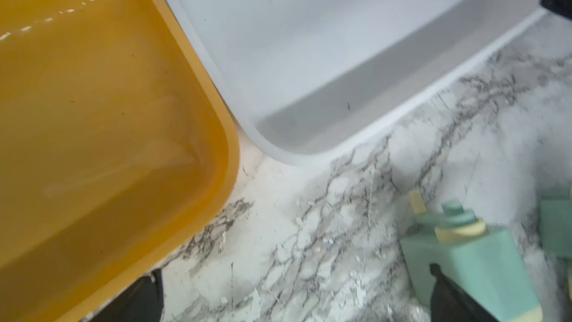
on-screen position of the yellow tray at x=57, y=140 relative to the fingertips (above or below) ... Above
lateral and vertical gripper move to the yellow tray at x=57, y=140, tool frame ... Left 190 mm, down 23 mm
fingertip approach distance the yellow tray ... 141 mm
